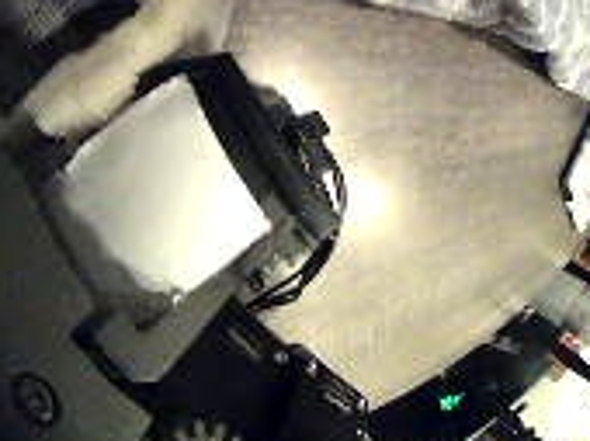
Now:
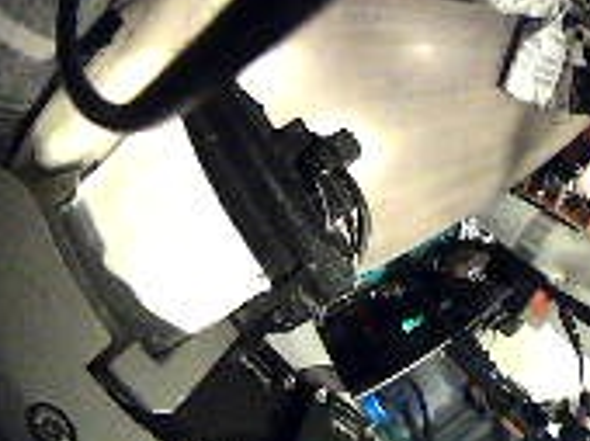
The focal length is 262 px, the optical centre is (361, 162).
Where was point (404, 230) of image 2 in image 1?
[475, 337]
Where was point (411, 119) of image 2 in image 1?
[510, 237]
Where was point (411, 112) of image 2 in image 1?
[511, 230]
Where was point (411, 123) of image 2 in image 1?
[508, 240]
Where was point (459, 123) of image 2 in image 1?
[543, 226]
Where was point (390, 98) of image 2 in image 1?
[498, 222]
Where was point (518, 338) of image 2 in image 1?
[536, 390]
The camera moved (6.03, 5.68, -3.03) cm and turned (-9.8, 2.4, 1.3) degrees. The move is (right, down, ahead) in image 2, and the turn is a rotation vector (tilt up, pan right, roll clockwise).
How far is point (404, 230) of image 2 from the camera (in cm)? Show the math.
Same point in image 1: (475, 337)
Lens distortion: too large to triangulate
Depth ≈ 27.8 cm
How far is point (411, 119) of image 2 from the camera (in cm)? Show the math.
Same point in image 1: (510, 237)
Lens distortion: too large to triangulate
Depth ≈ 21.1 cm
